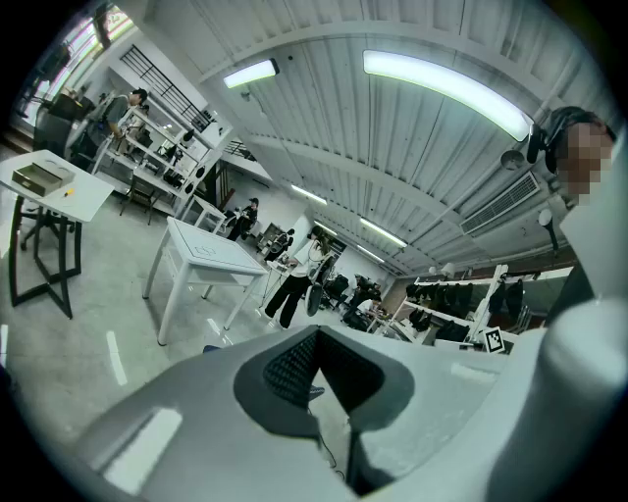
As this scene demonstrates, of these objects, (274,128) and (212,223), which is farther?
(212,223)

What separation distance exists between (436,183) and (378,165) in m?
0.893

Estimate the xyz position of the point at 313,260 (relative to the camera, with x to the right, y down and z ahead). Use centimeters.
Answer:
(-1.5, 9.2, 203.2)

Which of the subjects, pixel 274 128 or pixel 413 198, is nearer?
pixel 413 198

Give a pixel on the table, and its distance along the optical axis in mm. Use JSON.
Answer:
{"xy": [206, 256], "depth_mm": 818}

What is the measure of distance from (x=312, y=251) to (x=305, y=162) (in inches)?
93.33

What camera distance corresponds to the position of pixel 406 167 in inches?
66.39

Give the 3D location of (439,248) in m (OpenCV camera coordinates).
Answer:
(2.837, -0.118, 2.813)

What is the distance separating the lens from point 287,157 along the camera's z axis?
331.0 centimetres

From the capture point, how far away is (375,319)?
3.626m

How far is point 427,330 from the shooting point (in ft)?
4.488

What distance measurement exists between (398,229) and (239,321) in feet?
12.112

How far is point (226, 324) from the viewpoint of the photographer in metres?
1.321

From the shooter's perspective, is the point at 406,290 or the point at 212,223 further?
the point at 212,223

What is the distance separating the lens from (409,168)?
1.665 meters

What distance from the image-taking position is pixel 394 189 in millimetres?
2005

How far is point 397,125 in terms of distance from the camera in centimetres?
122.8

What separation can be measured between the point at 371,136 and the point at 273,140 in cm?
237.0
